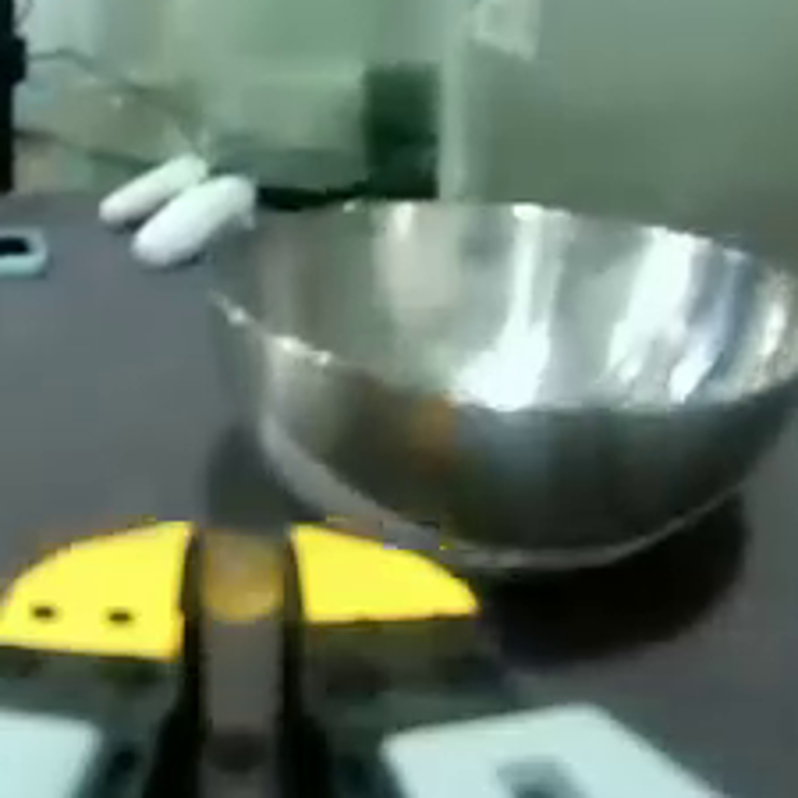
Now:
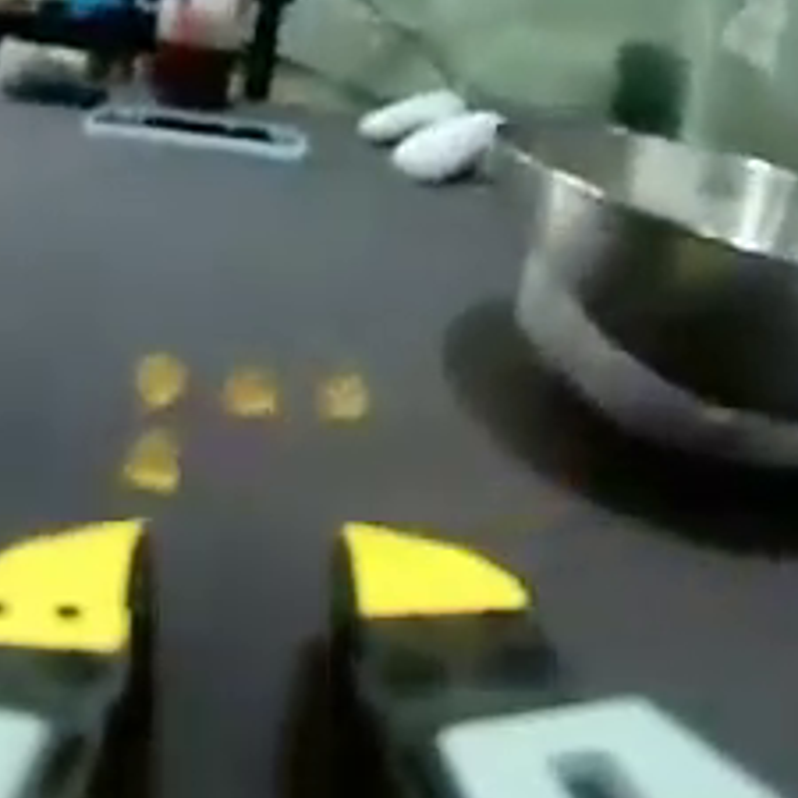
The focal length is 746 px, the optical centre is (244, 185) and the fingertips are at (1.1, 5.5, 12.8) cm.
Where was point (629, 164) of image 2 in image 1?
[374, 247]
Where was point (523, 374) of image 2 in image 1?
[287, 508]
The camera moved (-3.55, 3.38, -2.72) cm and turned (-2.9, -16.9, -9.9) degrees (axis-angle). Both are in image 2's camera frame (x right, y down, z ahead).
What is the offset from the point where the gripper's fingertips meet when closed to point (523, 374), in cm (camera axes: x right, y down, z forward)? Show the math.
In image 1: (287, 508)
Lens distortion: significant, but it mostly cancels in the depth
With the camera's turn undone = (287, 508) rotated by (2.9, 16.9, 9.9) degrees = (457, 501)
Shift in y = 501 - 374 = 127 px
Pixels from centre = 501 - 185 = 316 px
Depth = (focal length × move down - pixels from centre × move ahead) / shift = (746 × 3.38 - 316 × (-2.72)) / 127 = (2521.48 - (-859.52)) / 127 = 3381 / 127 = 26.6 cm
Right of the camera ≈ 10.7 cm
Down from the camera ≈ 7.3 cm
From the fingertips = (right, down, depth) - fingertips = (10.7, 7.3, 26.6) - (1.1, 5.5, 12.8) = (9.6, 1.8, 13.8) cm
Between the fingers? no
